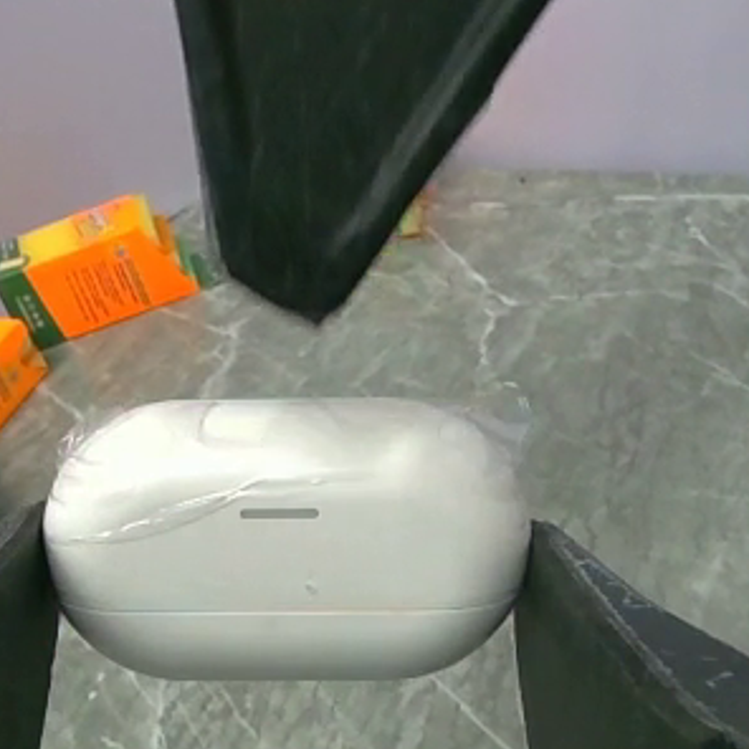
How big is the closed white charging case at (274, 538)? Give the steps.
True span ~ 6.5 cm
Opposite edges: (44, 538), (530, 538)
Apparent span = 530 - 44 = 486 px
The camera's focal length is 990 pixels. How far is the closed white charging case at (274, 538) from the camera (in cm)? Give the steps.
Depth = focal length * true span / apparent span = 990 * 6.5 / 486 = 13.2 cm
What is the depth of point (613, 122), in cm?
76.7
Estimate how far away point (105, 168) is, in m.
0.872
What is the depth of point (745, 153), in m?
0.722
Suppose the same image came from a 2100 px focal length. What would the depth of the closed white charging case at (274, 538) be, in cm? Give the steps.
Depth = focal length * true span / apparent span = 2100 * 6.5 / 486 = 28.1 cm
